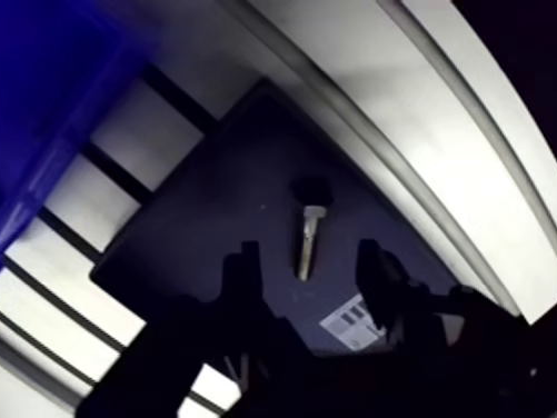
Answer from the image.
How far off is the point at column 546, row 135 from the black tray at column 198, row 222 in inches? Answer: ~7.6 inches
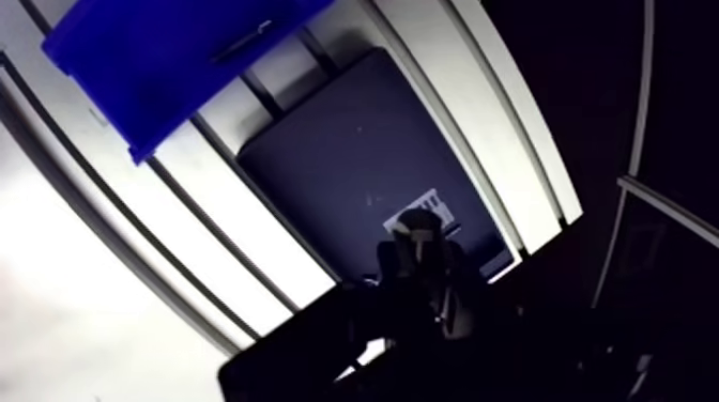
How far off is the point at column 115, row 252 from the bin at column 139, row 65 in inches? Answer: ~6.1 inches
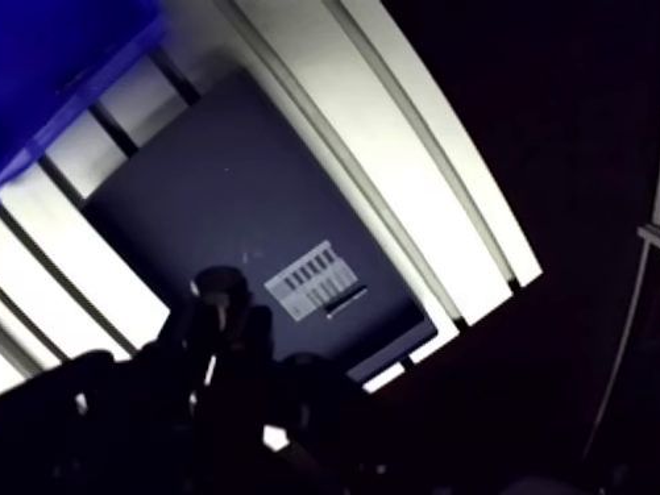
How far off is the point at column 32, row 167 from the point at column 414, row 260 in inches? Answer: ~10.4 inches
